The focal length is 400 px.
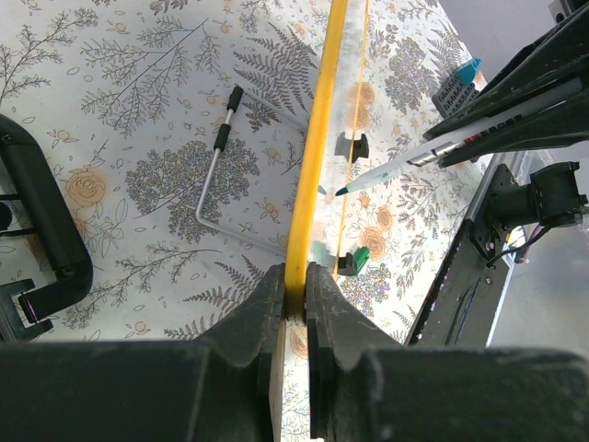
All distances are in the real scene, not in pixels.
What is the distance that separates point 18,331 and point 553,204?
61.8cm

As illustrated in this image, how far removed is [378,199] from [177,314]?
28.5cm

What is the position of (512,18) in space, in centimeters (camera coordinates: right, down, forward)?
(41.0, -38.0, 72.9)

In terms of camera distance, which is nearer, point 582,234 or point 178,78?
point 178,78

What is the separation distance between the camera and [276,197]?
40.8cm

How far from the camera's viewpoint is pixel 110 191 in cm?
31.8

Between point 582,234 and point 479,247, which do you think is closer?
point 479,247

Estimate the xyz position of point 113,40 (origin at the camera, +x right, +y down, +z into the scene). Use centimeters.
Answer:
(-15.7, -15.7, 34.8)

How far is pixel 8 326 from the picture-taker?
222mm

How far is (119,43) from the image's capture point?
350mm

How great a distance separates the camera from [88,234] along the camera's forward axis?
0.993 feet

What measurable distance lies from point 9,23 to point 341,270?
0.347 meters

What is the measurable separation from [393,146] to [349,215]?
0.465 feet

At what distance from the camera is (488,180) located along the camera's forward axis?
0.657 m

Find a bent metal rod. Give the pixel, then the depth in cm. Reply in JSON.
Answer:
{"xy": [209, 175], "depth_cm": 36.8}

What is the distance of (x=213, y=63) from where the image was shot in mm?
401

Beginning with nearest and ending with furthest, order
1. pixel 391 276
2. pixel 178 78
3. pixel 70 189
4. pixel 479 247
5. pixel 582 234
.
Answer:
pixel 70 189, pixel 178 78, pixel 391 276, pixel 479 247, pixel 582 234

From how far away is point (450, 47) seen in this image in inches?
27.42
